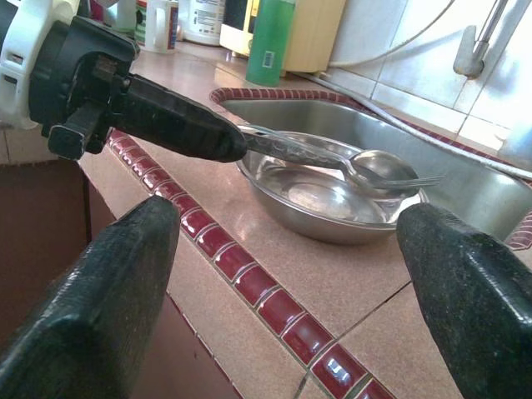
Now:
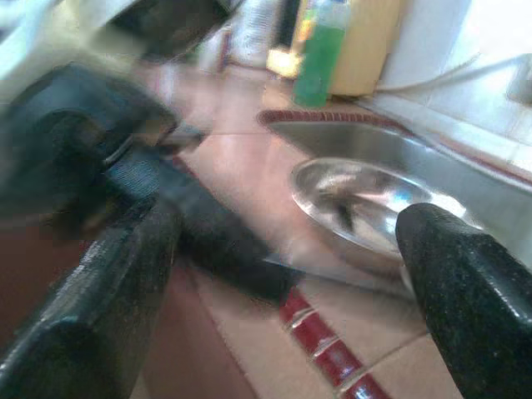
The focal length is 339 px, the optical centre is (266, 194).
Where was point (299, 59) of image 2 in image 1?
[252, 35]
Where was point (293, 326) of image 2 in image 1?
[261, 305]
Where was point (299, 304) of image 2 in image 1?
[264, 282]
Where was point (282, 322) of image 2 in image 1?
[248, 303]
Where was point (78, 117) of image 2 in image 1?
moved
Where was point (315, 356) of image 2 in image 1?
[284, 333]
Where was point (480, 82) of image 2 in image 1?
[428, 55]
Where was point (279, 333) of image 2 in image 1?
[246, 314]
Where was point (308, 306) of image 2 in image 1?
[274, 284]
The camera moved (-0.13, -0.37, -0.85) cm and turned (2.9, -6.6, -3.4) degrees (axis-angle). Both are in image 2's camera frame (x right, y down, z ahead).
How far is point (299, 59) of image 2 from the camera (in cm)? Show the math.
In image 1: (252, 35)
Lens distortion: small
Without the rotation = (252, 35) rotated by (-2.9, 6.6, 3.4) degrees = (300, 56)
Shift in y = 56 − 59 = -3 px, too small to triangulate
Depth ≈ 70.0 cm
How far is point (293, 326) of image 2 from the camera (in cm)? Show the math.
In image 1: (261, 305)
Lens distortion: small
Without the rotation = (261, 305) rotated by (-2.9, 6.6, 3.4) degrees = (293, 325)
Shift in y = 325 − 326 = -1 px, too small to triangulate
Depth ≈ 17.6 cm
